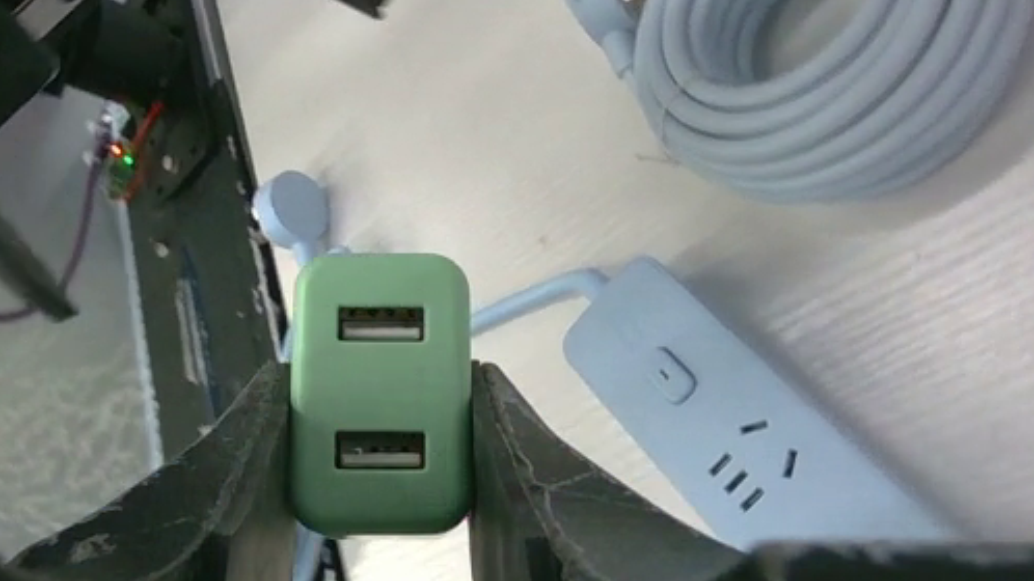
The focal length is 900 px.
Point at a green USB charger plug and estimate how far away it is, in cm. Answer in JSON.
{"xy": [381, 314], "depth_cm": 13.0}
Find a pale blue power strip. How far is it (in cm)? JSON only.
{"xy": [773, 472], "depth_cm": 24.0}
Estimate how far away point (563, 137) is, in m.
0.351
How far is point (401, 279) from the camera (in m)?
0.130
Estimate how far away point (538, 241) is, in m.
0.350
